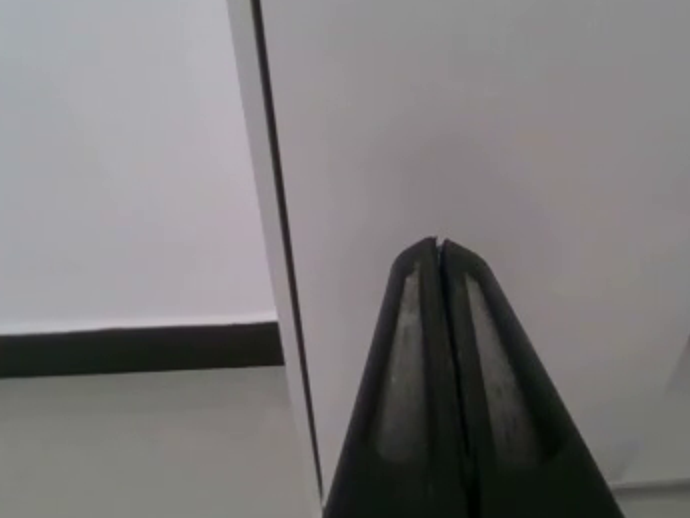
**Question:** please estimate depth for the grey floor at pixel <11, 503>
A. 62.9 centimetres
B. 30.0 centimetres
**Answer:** A.

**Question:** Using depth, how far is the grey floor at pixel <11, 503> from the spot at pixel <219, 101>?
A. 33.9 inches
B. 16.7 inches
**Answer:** B.

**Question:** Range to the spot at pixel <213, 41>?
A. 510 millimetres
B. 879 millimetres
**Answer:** A.

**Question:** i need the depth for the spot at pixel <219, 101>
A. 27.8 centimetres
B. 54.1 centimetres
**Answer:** B.

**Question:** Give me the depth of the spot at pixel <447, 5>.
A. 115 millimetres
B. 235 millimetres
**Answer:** B.

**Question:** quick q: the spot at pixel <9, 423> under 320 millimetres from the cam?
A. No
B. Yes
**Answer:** A.

